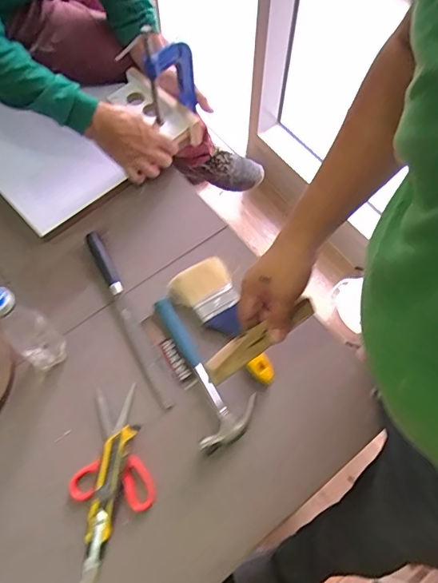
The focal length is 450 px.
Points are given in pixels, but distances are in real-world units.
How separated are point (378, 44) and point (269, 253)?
234.7 cm

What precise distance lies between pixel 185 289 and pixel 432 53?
0.529m

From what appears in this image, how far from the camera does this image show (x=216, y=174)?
4.480 feet

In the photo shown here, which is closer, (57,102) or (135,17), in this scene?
(57,102)

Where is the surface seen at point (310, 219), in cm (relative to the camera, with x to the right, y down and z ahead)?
(10.2, -8.1, 50.3)

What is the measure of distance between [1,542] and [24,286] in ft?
1.294

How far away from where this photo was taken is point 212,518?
61.4cm

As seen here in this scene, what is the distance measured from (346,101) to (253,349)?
2359mm

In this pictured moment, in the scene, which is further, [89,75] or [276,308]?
[89,75]

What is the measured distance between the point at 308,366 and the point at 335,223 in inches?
10.00

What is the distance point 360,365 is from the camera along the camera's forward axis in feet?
2.209

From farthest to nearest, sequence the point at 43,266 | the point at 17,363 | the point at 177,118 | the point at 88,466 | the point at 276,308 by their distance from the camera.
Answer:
the point at 177,118 → the point at 43,266 → the point at 17,363 → the point at 88,466 → the point at 276,308

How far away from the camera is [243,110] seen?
2.401m

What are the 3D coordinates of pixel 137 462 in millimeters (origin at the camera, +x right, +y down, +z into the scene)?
(-112, 236, 623)

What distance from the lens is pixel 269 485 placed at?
2.081ft

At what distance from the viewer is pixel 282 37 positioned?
1.206 meters

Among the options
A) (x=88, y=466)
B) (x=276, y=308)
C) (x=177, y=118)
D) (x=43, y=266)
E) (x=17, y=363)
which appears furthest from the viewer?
(x=177, y=118)

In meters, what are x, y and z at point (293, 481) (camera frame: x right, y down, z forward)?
(0.105, 0.267, 0.634)

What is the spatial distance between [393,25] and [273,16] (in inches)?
61.48

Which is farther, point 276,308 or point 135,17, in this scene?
point 135,17

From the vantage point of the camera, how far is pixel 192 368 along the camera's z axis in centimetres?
69.8

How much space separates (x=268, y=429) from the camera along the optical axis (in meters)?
0.659

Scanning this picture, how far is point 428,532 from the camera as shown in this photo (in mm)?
515
